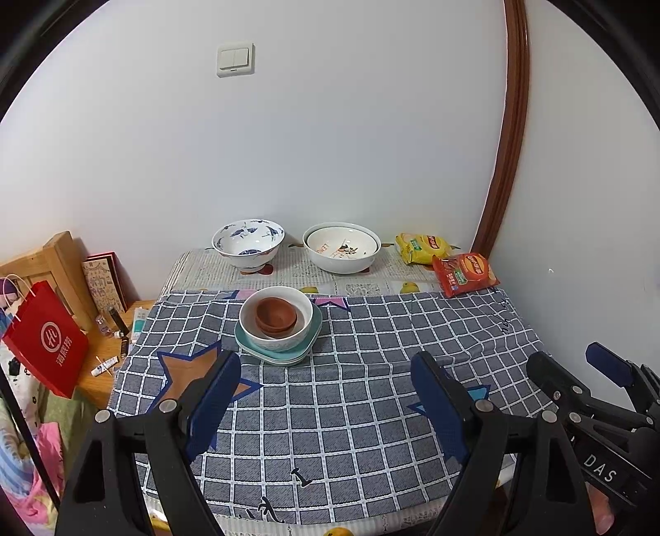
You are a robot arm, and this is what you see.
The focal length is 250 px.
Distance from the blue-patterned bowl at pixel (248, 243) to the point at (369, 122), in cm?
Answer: They're about 45.7 cm apart.
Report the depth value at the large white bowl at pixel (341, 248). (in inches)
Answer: Close to 27.5 in.
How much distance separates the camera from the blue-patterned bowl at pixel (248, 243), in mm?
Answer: It's about 661 mm away.
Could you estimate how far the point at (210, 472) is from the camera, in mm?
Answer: It's 253 mm away.
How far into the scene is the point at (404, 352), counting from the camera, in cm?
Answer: Looks like 45.0 cm.
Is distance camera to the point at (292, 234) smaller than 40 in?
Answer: Yes.
